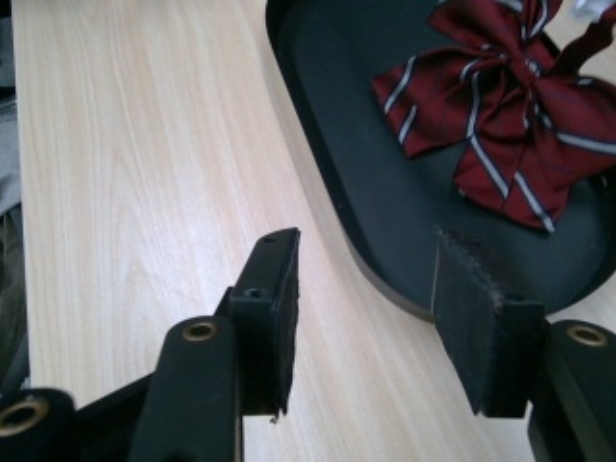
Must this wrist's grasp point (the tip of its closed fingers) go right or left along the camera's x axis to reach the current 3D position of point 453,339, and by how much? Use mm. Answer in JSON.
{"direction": "right", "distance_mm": 17}

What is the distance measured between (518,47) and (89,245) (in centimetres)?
27.4

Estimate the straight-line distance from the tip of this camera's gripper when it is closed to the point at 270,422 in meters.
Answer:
0.140

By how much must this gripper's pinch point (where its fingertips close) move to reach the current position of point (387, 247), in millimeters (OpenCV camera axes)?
(32, 3, 125)

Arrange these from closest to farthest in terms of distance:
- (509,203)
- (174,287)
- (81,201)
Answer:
(509,203), (174,287), (81,201)

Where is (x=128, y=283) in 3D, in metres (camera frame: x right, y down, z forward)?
(-0.108, 0.032, 0.257)

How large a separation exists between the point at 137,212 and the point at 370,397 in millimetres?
183

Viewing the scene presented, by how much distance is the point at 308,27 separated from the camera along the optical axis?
1.020 feet

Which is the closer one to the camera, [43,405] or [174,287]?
[43,405]

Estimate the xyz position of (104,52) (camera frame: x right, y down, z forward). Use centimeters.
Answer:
(-16.1, -14.2, 33.8)

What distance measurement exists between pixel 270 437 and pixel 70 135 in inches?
9.91

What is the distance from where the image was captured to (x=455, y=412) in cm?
20.2

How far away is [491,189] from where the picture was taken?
0.765 ft

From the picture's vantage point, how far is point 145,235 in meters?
0.268

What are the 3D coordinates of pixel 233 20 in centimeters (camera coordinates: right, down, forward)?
(-5.8, -16.6, 33.0)

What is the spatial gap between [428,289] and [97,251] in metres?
0.204

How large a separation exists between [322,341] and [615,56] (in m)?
0.265

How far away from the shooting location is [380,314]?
0.741 ft

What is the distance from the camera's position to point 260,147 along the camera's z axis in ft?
0.916

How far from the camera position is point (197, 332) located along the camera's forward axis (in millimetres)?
72

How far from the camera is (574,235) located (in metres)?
0.223

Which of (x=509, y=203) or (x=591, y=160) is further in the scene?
(x=509, y=203)

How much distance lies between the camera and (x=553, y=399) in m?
0.064

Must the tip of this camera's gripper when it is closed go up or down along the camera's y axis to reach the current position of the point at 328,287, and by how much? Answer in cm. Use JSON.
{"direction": "down", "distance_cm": 2.6}

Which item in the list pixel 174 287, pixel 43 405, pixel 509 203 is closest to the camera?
pixel 43 405

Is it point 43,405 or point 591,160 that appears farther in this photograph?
point 591,160

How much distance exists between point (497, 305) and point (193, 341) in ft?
0.165
